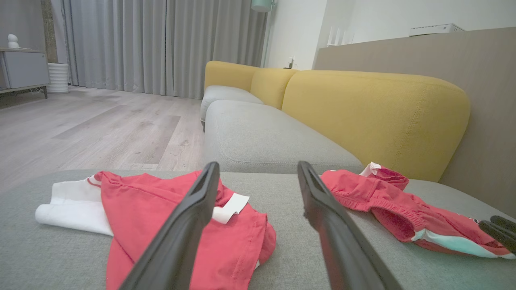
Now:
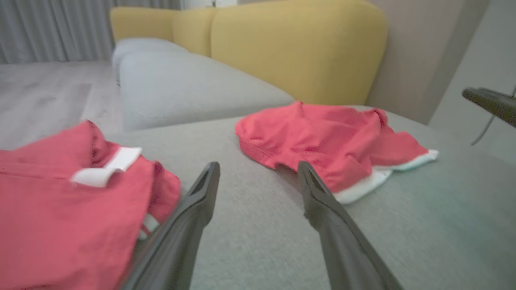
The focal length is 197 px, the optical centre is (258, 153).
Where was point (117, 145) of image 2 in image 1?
[228, 189]
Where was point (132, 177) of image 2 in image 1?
[246, 221]
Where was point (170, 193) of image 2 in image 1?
[270, 241]
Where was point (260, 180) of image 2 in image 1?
hidden
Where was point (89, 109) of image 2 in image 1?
[175, 138]
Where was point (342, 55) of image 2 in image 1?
[418, 130]
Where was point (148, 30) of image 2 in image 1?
[232, 80]
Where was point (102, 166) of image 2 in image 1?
[222, 205]
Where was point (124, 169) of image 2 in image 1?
[238, 212]
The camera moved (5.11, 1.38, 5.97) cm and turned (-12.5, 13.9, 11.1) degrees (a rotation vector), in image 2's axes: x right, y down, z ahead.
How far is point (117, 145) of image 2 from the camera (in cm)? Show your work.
Same point in image 1: (228, 189)
Lens distortion: small
With the camera's turn undone = (228, 189) rotated by (12.5, -13.9, -11.1) degrees = (181, 157)
Disparity in x = 181 − 117 = 64 px
Pixels from centre = 181 − 258 = -77 px
Depth = (focal length × move right − pixels from centre × move ahead) / disparity = (197 × 5.11 − (-77) × 5.97) / 64 = (1006.67 − (-459.69)) / 64 = 1466.36 / 64 = 22.9 cm
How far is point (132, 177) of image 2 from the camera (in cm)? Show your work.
Same point in image 1: (246, 221)
Lens distortion: small
With the camera's turn undone = (246, 221) rotated by (12.5, -13.9, -11.1) degrees = (208, 183)
Disparity in x = 208 − 132 = 76 px
Pixels from centre = 208 − 258 = -50 px
Depth = (focal length × move right − pixels from centre × move ahead) / disparity = (197 × 5.11 − (-50) × 5.97) / 76 = (1006.67 − (-298.5)) / 76 = 1305.17 / 76 = 17.2 cm
